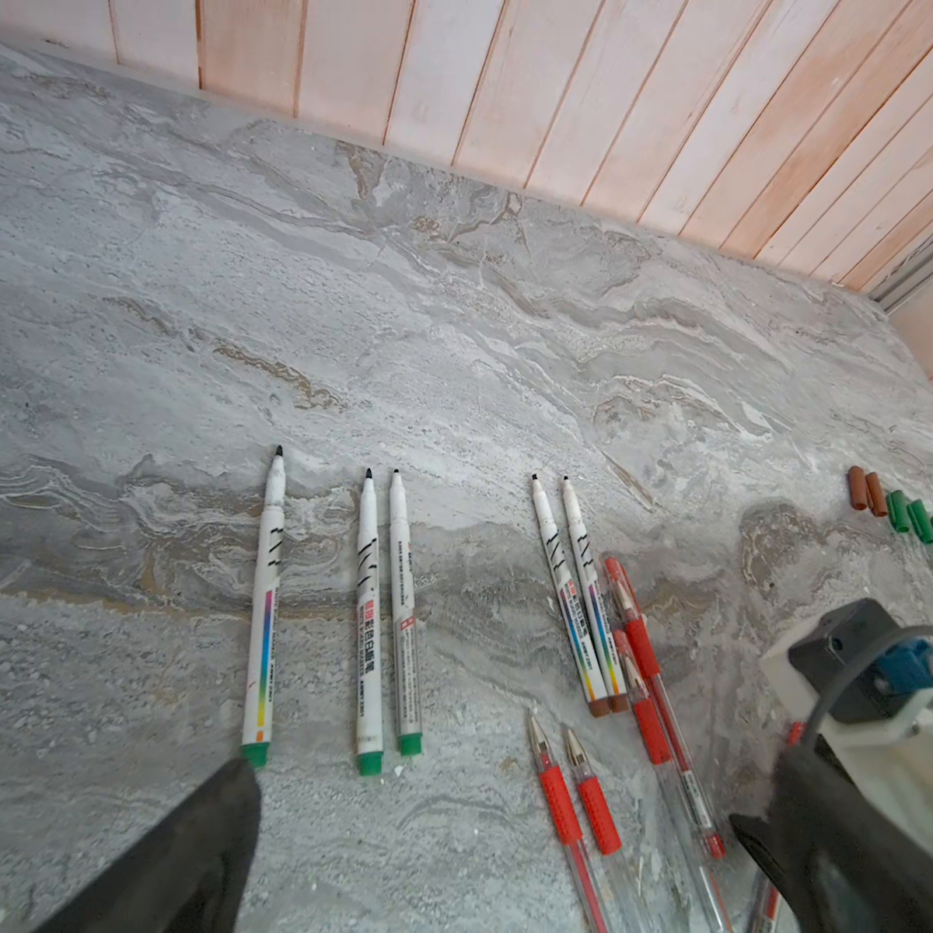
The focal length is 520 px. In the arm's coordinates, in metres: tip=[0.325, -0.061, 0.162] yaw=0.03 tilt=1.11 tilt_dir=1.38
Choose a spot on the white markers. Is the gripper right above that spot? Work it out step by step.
White markers: at (369, 623)
Where the gripper would land: (367, 819)
Error right in the picture ≈ -0.011 m
Error up in the picture ≈ 0.069 m
Picture right, in the arm's axes = (cos(yaw), sin(yaw)) = (cos(0.03), sin(0.03)) = (1.000, 0.030)
Picture up, in the arm's axes = (-sin(yaw), cos(yaw)) = (-0.030, 1.000)
Move = error right × picture right + error up × picture up = -0.011 × (1.000, 0.030) + 0.069 × (-0.030, 1.000) = (-0.013, 0.069) m
Target = tip + move = (0.325, -0.061) + (-0.013, 0.069) = (0.312, 0.008) m
Distance to move = √((-0.013)² + 0.069²) = 0.070 m
Lined up (within 0.02 m)? 0.070 ≥ 0.02, so no
